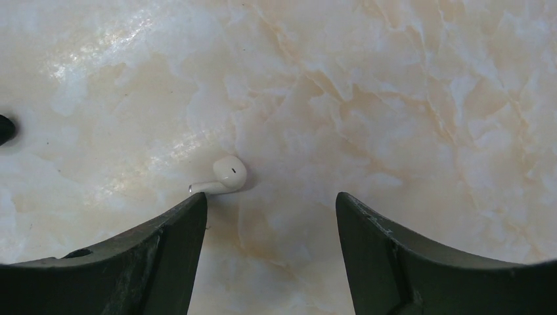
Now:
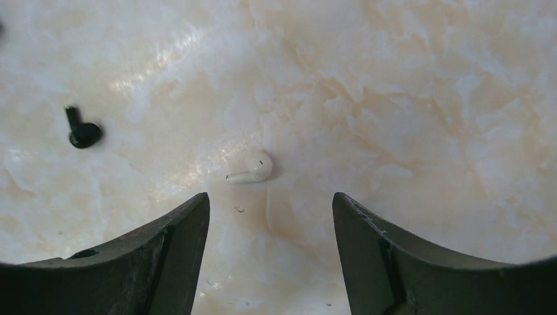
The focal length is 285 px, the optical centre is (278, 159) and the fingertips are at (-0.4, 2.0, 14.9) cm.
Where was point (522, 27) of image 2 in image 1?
[516, 29]
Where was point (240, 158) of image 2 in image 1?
[207, 165]
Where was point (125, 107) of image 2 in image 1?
[50, 94]
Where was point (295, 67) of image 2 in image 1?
[275, 56]
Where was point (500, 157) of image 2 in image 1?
[489, 165]
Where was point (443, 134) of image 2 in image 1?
[434, 140]
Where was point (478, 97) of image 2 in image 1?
[471, 101]
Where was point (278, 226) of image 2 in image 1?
[251, 245]
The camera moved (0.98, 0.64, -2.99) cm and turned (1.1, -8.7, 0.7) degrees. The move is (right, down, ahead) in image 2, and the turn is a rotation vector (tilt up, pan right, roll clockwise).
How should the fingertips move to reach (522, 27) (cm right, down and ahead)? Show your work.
In image 1: (516, 29)
Lens distortion: small
Corrected for the turn = (516, 29) rotated by (-1.1, 8.7, -0.7) degrees = (596, 12)
Shift in x = 596 - 522 = 74 px
Pixels from centre = 596 - 278 = 318 px
Depth = (focal length * move right - pixels from centre * move ahead) / shift = (285 * 0.98 - 318 * (-2.99)) / 74 = (279.3 - (-950.82)) / 74 = 1230.12 / 74 = 16.6 cm
Right of the camera: about 14.4 cm
Down from the camera: about -7.8 cm
Offset = (right, down, depth) - fingertips = (14.4, -7.8, 16.6) - (-0.4, 2.0, 14.9) = (14.8, -9.8, 1.7) cm
Would closing now pinch that exact spot? no
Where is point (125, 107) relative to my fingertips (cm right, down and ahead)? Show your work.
In image 1: (50, 94)
Lens distortion: small
Corrected for the turn = (50, 94) rotated by (-1.1, 8.7, -0.7) degrees = (114, 108)
Shift in x = 114 - 125 = -11 px
Pixels from centre = 114 - 278 = -164 px
Depth = (focal length * move right - pixels from centre * move ahead) / shift = (285 * 0.98 - (-164) * (-2.99)) / (-11) = (279.3 - 490.36) / (-11) = -211.06 / (-11) = 19.2 cm
Right of the camera = (x - centre x) * depth / focal length = (125 - 278) * 19.2 / 285 = -10.3 cm
Down from the camera = (y - centre y) * depth / focal length = (107 - 159) * 19.2 / 285 = -3.5 cm
Offset = (right, down, depth) - fingertips = (-10.3, -3.5, 19.2) - (-0.4, 2.0, 14.9) = (-9.9, -5.5, 4.3) cm
Would closing now pinch that exact spot? no
